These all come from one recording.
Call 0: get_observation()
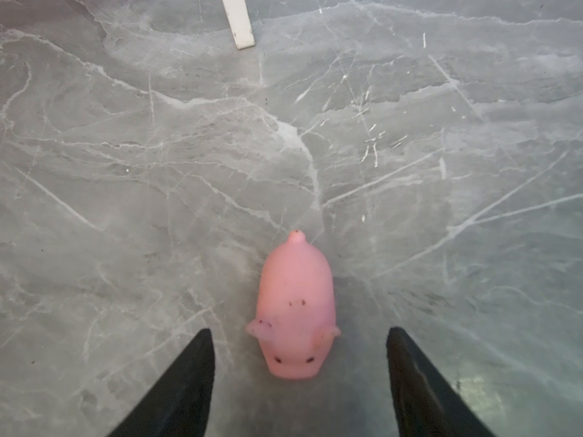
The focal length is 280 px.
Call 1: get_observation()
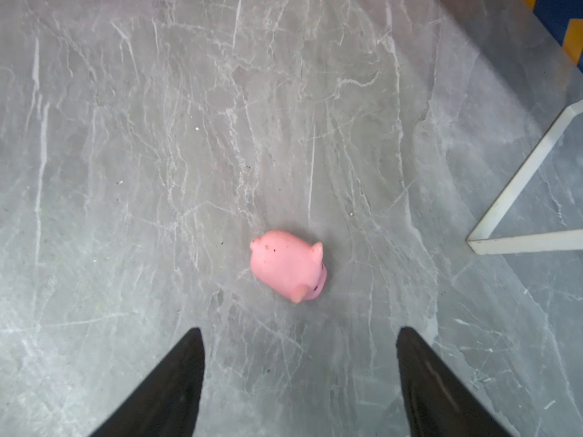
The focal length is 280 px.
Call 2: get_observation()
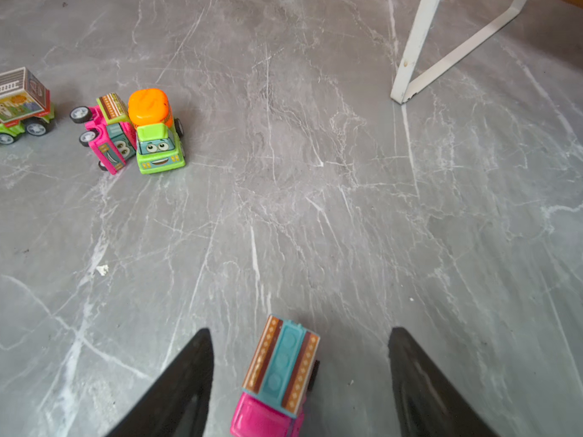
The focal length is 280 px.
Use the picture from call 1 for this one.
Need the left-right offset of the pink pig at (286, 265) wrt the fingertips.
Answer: left by 0.6 cm
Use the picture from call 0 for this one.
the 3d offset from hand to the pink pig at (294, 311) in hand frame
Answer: left by 0.1 cm, then up by 0.2 cm, then forward by 1.0 cm
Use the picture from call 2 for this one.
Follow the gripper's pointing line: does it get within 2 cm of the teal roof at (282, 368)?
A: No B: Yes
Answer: A
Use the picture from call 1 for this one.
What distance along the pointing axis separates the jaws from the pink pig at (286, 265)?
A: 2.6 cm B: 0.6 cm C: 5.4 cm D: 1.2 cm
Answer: C
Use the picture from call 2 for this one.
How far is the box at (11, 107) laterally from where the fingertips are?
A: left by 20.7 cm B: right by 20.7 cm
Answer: A
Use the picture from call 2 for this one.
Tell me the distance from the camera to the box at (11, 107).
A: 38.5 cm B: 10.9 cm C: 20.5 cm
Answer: C
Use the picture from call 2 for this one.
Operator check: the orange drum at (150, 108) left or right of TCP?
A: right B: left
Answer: B
